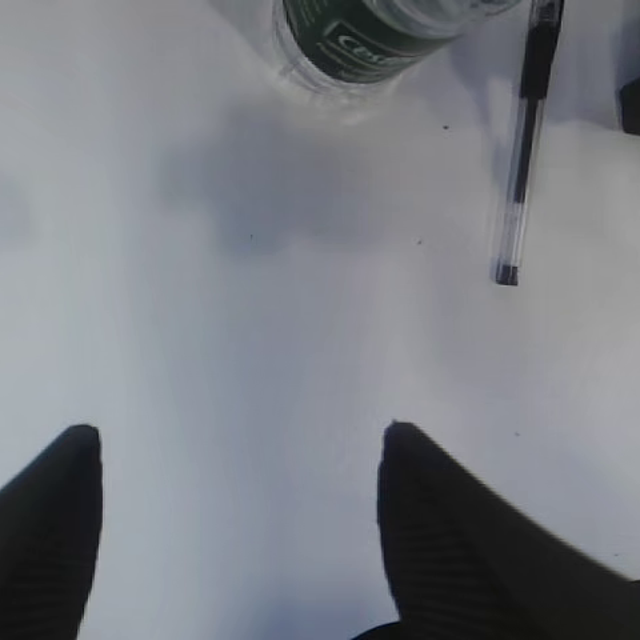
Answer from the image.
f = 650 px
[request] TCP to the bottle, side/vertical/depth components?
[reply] 35 millimetres right, 71 millimetres up and 139 millimetres forward
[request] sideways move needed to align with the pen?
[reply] 135 millimetres right
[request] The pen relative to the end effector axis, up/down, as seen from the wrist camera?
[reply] 81 millimetres up
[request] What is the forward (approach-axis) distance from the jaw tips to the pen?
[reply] 216 millimetres
